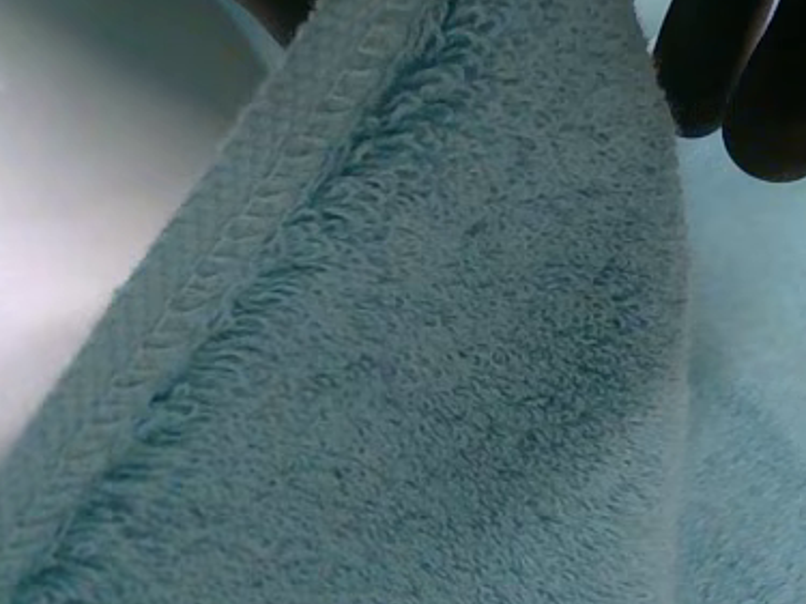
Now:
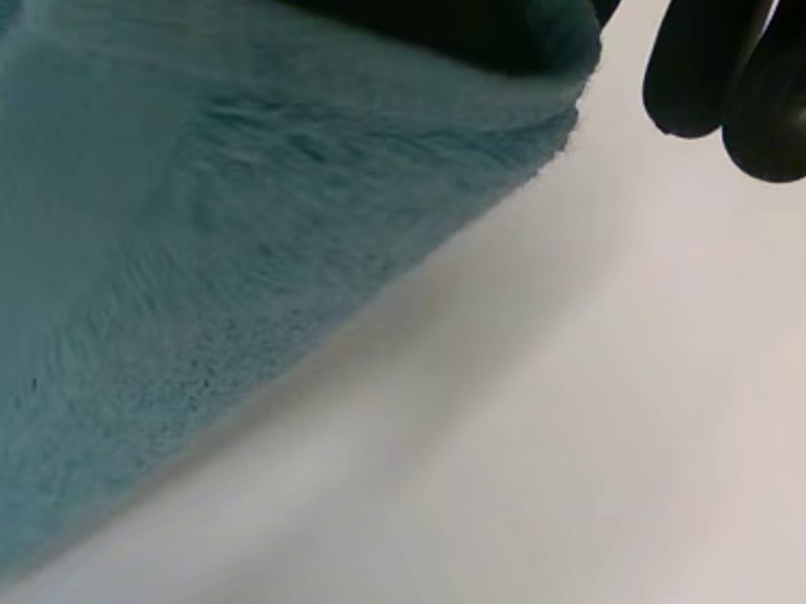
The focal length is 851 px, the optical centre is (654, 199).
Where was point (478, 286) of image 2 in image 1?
out of view
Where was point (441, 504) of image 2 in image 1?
out of view
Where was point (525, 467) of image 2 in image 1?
out of view
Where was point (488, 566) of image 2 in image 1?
out of view
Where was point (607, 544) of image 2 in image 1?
out of view
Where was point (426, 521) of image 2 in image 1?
out of view
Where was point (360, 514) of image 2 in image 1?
out of view
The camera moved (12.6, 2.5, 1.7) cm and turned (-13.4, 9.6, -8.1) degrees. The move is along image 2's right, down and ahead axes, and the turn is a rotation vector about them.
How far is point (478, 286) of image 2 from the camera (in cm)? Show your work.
Same point in image 1: out of view, so can't triangulate
Depth by eye ≈ 30.3 cm
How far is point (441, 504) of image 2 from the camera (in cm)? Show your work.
Same point in image 1: out of view, so can't triangulate
Depth by eye ≈ 26.5 cm
